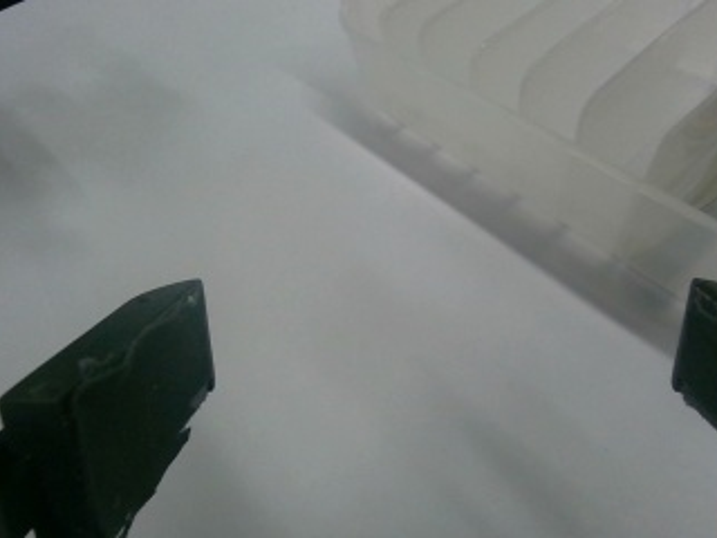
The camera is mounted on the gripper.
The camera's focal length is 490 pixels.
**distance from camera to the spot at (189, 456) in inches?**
7.0 inches

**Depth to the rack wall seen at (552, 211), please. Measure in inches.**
7.8 inches

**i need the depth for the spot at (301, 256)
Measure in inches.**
8.5 inches

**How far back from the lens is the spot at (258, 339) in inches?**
7.8 inches

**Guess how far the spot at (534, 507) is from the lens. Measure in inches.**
5.7 inches

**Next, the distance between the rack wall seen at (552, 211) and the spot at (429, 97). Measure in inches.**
2.9 inches

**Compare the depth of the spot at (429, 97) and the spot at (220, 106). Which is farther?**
the spot at (220, 106)

